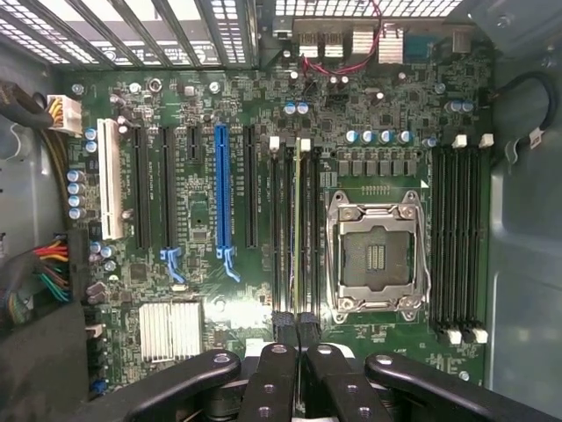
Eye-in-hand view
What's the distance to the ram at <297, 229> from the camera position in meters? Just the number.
0.263
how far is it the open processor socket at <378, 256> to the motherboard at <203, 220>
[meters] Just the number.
0.139
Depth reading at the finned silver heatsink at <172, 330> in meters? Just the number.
0.262
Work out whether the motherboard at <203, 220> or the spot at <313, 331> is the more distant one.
motherboard at <203, 220>
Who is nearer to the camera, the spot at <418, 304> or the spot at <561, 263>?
spot at <561, 263>
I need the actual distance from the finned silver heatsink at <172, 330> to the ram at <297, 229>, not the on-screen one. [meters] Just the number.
0.122
